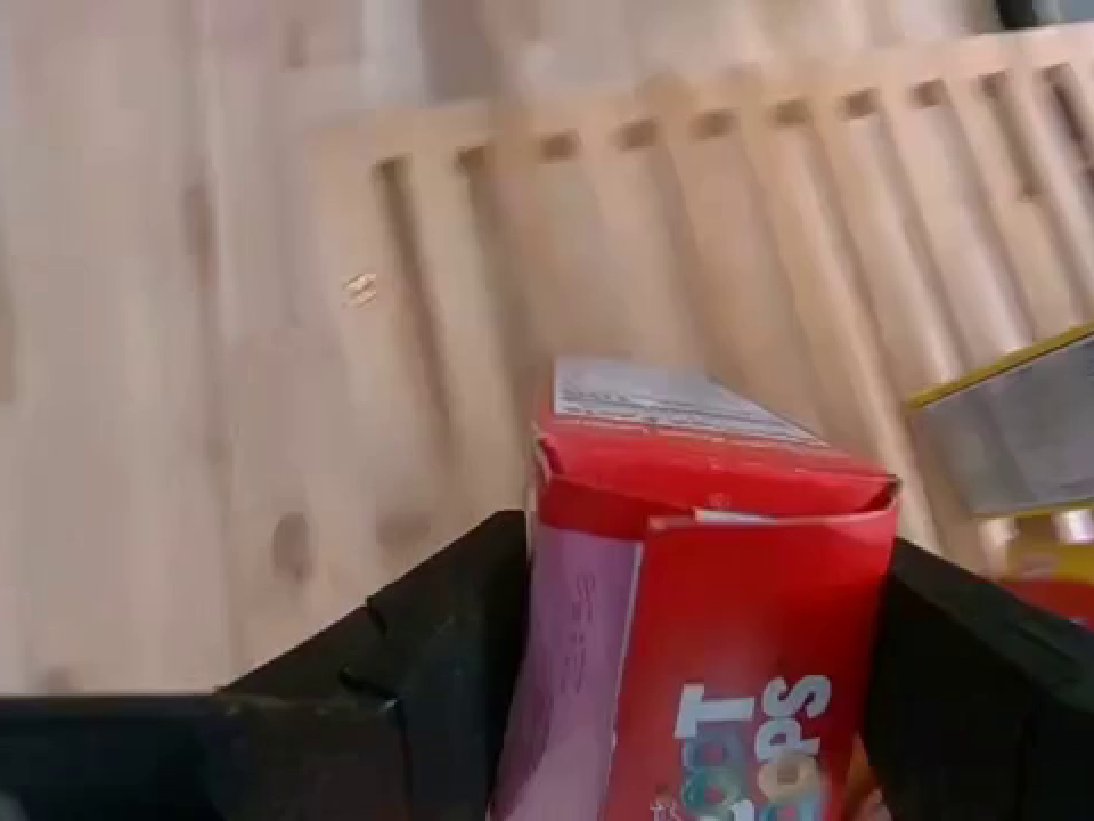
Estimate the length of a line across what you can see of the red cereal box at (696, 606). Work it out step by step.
Actual size ≈ 3.8 cm
Edge pixels: (532, 588), (874, 627)
Apparent size = √((874 - 532)² + (627 - 588)²) = 344 px
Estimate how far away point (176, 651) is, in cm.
34.2
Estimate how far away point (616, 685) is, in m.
0.075
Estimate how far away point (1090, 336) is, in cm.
15.6
